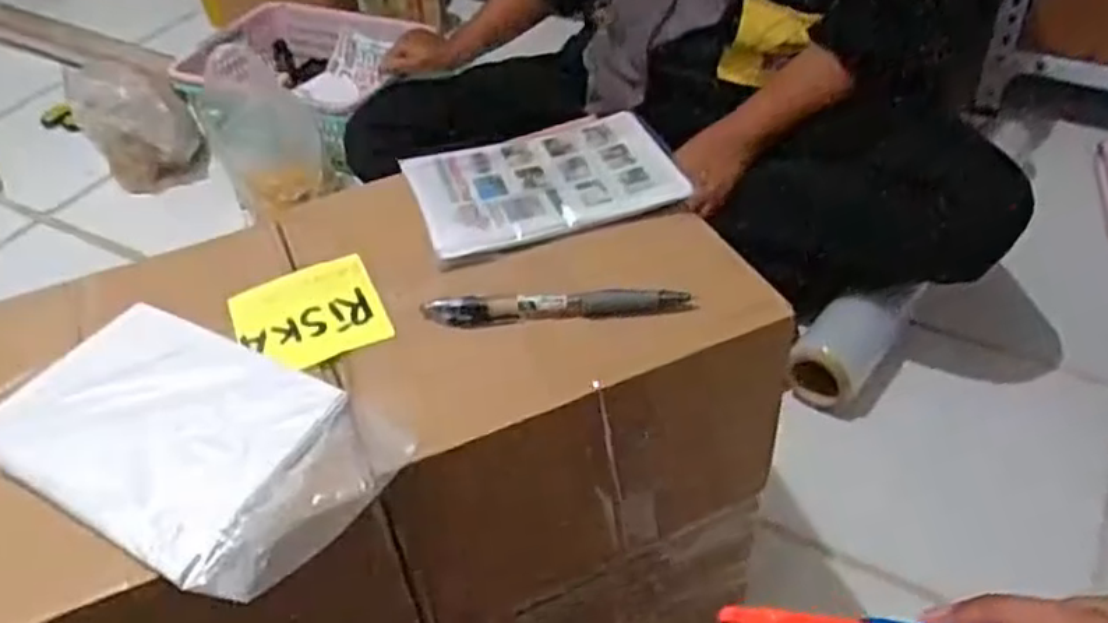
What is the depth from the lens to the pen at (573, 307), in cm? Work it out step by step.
Opposite edges: (424, 314), (693, 302)
Physical size across the view ≈ 13.9 cm
Apparent size = √((693 - 424)² + (314 - 302)²) = 269 px
Focal length ≈ 880 px
Depth = focal length × physical size / apparent size = 880 × 13.9 / 269 = 45.5 cm
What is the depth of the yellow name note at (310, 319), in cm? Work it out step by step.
Opposite edges: (238, 341), (377, 289)
Physical size across the view ≈ 7.9 cm
Apparent size = √((377 - 238)² + (341 - 289)²) = 148 px
Depth = focal length × physical size / apparent size = 880 × 7.9 / 148 = 47.0 cm
